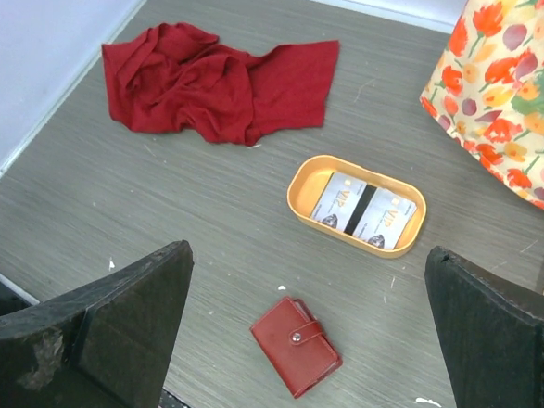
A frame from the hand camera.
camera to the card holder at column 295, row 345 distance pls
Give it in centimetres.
50.5 centimetres

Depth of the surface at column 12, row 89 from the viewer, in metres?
0.820 metres

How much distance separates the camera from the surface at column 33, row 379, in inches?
2.8 inches

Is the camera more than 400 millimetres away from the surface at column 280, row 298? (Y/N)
Y

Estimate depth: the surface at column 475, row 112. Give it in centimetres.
43.8 centimetres

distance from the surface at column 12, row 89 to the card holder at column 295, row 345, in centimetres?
73.0 centimetres

